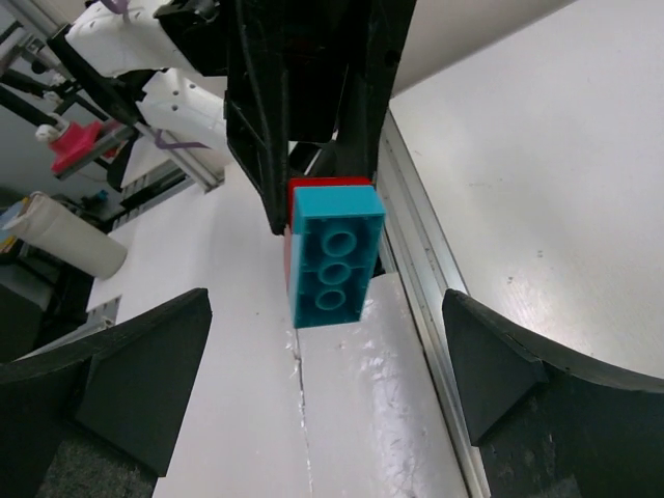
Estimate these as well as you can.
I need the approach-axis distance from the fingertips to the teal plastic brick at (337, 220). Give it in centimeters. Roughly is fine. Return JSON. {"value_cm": 2}
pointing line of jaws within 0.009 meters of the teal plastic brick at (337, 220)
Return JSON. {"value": false}
